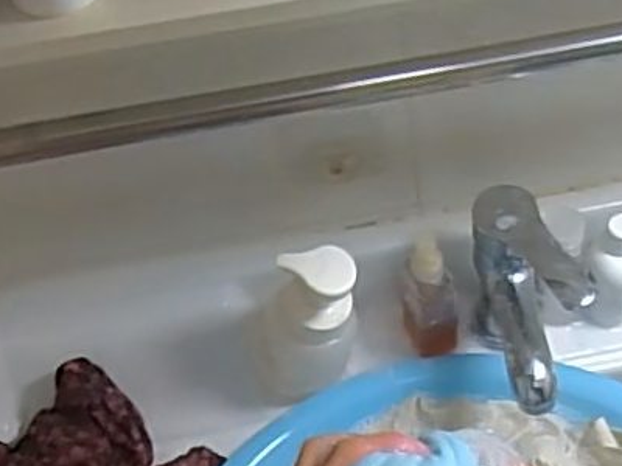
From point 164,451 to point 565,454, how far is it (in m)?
0.306

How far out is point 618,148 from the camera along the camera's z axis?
65.7 cm

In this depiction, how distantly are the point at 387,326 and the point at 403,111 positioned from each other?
0.193 m

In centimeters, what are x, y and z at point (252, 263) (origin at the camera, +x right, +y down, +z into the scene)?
(-4.2, 2.4, 68.5)

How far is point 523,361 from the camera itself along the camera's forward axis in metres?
0.548

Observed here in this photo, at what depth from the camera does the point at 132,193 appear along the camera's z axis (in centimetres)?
68.6

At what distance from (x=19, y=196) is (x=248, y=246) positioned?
0.168 meters

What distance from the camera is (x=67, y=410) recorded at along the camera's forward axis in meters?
0.672

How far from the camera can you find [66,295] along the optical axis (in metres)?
0.693

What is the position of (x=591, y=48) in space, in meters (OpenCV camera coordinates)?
(0.142, -0.093, 0.432)

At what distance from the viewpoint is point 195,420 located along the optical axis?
70.4 cm

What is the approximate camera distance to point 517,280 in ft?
1.946

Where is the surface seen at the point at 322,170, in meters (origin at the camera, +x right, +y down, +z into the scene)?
(0.010, -0.043, 0.610)

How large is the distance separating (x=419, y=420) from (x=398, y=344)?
0.069 meters

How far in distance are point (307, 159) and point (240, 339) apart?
0.556 ft

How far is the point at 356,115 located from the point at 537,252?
149mm

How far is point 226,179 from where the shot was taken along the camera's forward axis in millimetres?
677

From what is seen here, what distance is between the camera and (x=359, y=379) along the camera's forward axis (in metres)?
0.667
